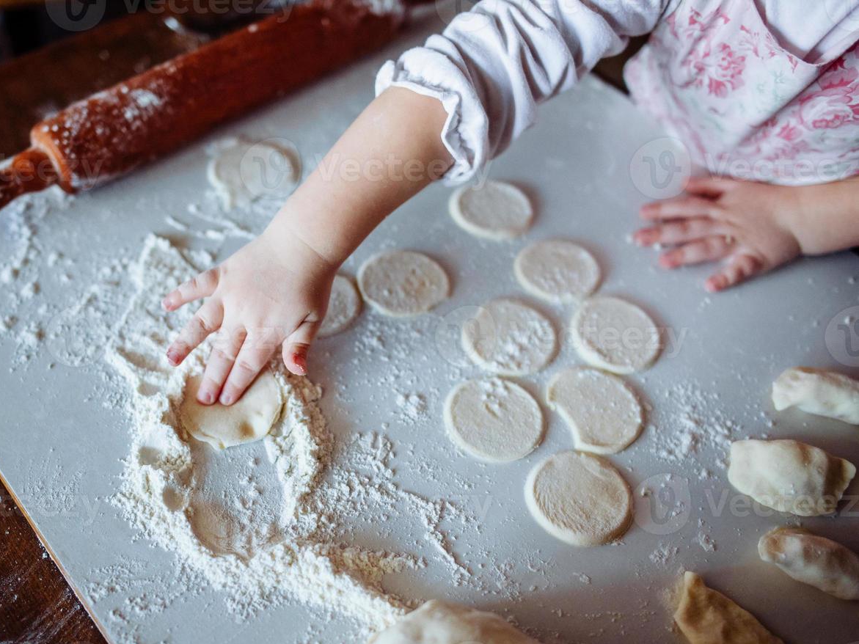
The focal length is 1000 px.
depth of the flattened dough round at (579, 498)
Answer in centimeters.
58.4 centimeters from the camera.
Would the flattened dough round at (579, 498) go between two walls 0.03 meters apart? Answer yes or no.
No.
